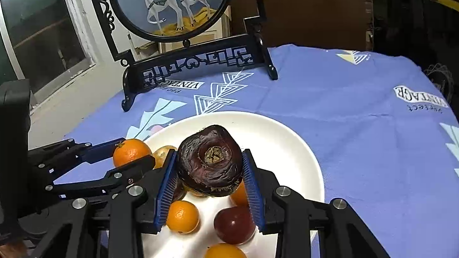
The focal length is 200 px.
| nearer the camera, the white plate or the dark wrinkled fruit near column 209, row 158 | The dark wrinkled fruit |
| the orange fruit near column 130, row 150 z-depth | 0.18 metres |
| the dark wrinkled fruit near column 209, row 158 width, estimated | 0.04 metres |
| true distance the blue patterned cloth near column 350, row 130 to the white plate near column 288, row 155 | 0.12 metres |
